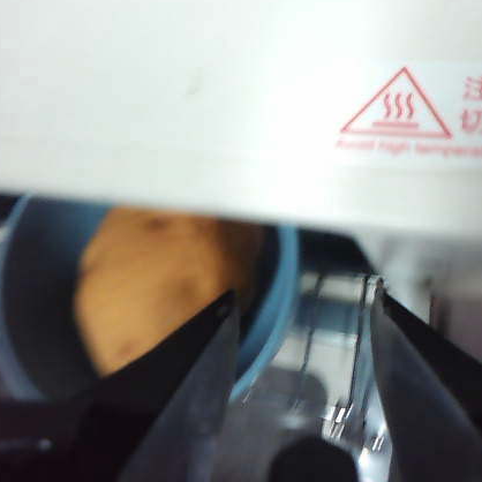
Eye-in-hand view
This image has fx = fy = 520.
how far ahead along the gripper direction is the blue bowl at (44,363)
~4.3 cm
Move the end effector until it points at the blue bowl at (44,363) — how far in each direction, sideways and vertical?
left: 9.6 cm, down: 5.2 cm
